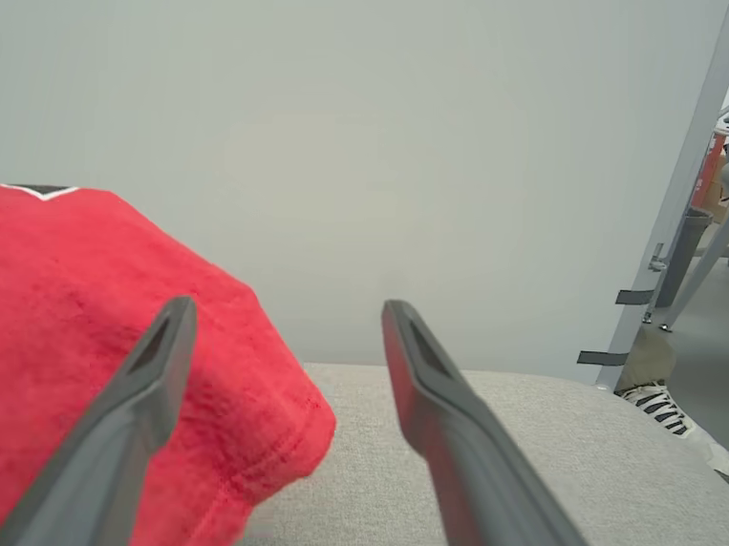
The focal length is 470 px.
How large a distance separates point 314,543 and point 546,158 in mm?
490

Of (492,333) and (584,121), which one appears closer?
(584,121)

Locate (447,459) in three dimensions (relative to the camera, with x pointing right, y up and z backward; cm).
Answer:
(1.3, -2.9, -7.7)

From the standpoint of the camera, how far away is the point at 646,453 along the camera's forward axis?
40.8cm

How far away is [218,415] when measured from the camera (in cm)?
16.5

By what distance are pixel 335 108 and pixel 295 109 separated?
46mm

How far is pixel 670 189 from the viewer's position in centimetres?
61.6

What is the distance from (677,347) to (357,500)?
1.498 m

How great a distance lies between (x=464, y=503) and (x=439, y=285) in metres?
0.574

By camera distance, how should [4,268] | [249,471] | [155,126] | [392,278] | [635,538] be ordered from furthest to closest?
[392,278] → [155,126] → [635,538] → [249,471] → [4,268]

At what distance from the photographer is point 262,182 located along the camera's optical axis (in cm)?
56.3

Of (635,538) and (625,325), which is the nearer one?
(635,538)

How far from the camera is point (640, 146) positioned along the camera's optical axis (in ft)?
1.941

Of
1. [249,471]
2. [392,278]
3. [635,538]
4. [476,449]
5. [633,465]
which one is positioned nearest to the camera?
[476,449]

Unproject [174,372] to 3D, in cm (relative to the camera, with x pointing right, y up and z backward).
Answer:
(-3.7, -2.0, -8.8)

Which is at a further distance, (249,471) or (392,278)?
(392,278)

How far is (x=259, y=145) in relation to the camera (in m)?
0.545

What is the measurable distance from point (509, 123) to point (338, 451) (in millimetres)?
414

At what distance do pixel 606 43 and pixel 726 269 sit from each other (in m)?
2.111

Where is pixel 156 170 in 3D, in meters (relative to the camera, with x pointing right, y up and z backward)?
(-0.254, 0.127, -0.544)

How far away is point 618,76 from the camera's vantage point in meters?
0.557

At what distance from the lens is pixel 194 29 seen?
1.603 ft

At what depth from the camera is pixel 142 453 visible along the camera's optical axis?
75mm
